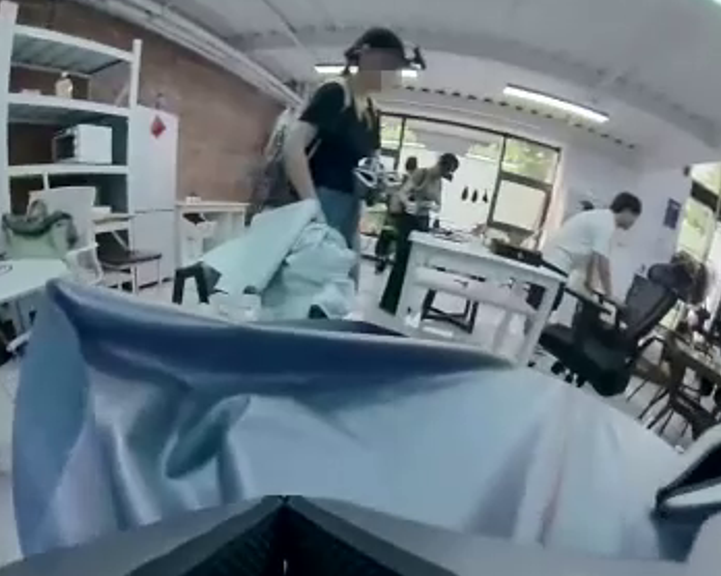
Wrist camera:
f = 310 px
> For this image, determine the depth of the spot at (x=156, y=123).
approx. 2.109 m
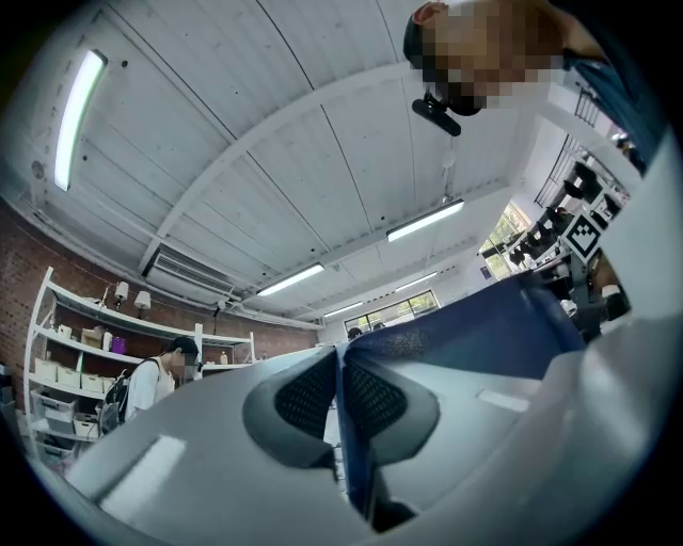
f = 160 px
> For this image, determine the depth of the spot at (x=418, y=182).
approx. 1.819 m
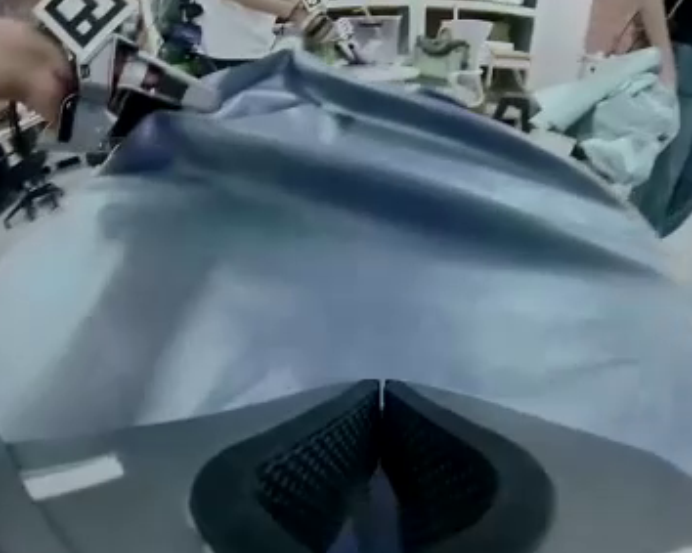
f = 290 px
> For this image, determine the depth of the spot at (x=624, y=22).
approx. 1.647 m
